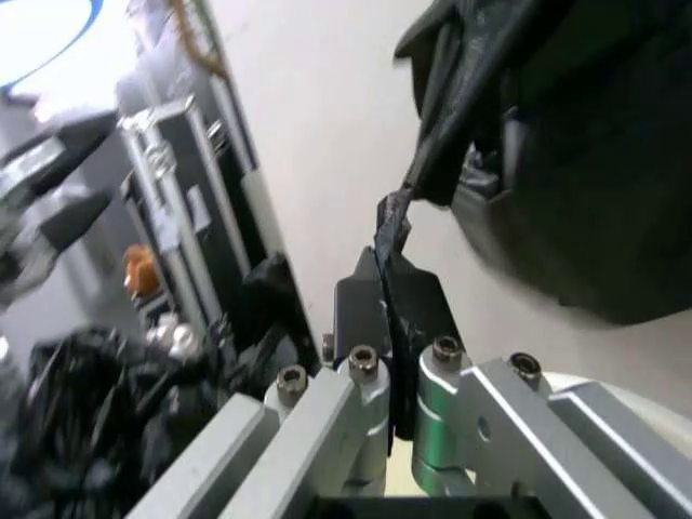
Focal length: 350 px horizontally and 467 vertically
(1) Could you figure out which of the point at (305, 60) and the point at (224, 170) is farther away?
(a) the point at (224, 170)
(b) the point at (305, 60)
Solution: (a) the point at (224, 170)
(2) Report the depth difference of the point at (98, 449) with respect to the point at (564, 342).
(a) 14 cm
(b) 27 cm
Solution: (b) 27 cm
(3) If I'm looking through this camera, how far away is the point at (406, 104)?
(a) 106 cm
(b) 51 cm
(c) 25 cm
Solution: (b) 51 cm
